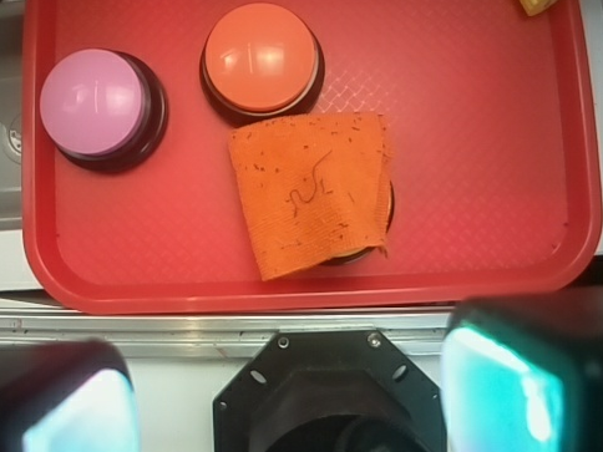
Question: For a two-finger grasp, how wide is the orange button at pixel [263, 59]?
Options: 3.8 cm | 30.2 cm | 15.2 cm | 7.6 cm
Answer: 7.6 cm

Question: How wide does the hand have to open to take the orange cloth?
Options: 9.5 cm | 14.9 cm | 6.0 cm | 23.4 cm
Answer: 9.5 cm

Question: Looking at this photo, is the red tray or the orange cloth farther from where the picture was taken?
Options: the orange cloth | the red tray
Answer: the red tray

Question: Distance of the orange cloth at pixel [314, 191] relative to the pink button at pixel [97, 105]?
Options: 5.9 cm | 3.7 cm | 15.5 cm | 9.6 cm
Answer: 15.5 cm

